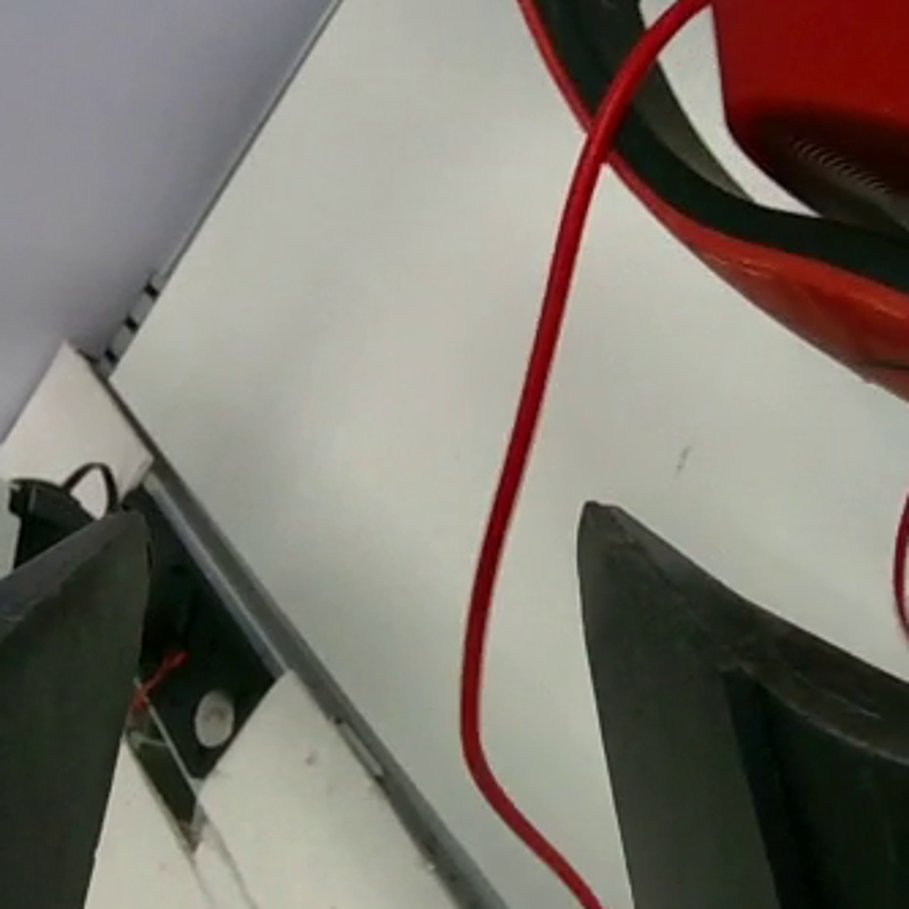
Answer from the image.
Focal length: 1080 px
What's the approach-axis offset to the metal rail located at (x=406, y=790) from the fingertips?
0.089 m

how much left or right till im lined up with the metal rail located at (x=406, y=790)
0.009 m right

